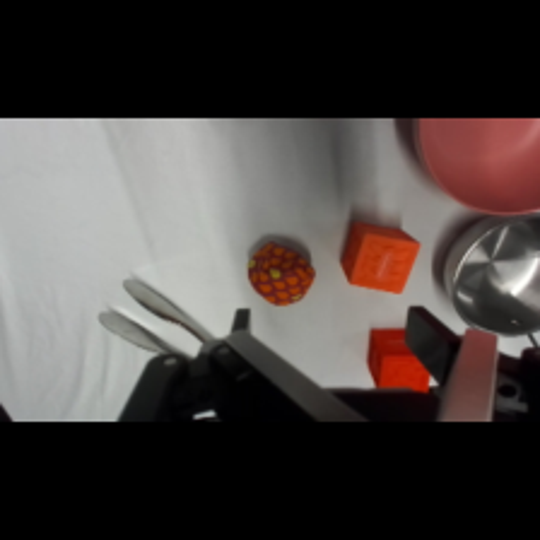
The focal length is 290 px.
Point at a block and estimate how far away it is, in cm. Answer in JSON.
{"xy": [379, 256], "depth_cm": 28.9}
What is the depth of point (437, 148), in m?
0.283
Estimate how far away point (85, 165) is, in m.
0.312
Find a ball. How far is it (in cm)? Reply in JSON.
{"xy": [280, 271], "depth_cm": 30.2}
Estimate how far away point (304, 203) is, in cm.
31.7
